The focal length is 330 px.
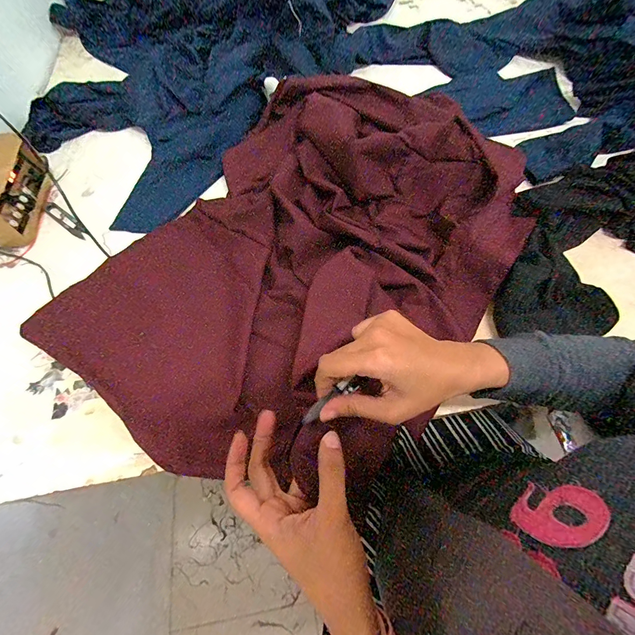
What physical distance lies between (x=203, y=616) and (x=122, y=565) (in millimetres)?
281

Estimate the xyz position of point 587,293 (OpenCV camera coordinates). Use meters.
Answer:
(0.356, -0.031, 0.434)

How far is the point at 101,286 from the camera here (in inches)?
18.86

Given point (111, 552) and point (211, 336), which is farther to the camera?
point (111, 552)

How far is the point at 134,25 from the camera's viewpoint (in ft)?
2.634

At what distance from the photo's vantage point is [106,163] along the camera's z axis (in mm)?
611

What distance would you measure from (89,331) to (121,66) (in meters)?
0.717

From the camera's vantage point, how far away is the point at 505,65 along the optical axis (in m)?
0.711

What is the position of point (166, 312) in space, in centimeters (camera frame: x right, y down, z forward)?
(-20.5, -0.7, 44.7)

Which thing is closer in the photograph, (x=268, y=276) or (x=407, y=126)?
(x=268, y=276)

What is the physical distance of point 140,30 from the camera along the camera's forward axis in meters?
0.792

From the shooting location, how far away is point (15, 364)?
435 millimetres

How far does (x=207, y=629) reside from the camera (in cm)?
87.4

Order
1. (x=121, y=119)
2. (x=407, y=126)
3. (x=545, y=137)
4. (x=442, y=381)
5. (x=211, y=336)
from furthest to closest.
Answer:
(x=121, y=119), (x=545, y=137), (x=407, y=126), (x=211, y=336), (x=442, y=381)

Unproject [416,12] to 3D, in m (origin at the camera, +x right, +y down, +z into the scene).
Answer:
(0.265, -0.819, 0.885)

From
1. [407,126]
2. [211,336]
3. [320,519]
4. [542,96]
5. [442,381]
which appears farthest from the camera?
[542,96]

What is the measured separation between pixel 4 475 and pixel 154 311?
240 mm

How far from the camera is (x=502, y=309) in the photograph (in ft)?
1.441

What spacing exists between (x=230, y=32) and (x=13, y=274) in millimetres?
640

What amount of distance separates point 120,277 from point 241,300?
0.191 metres

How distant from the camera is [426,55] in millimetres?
798

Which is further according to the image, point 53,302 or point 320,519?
point 53,302

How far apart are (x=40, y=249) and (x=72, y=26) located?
696 millimetres
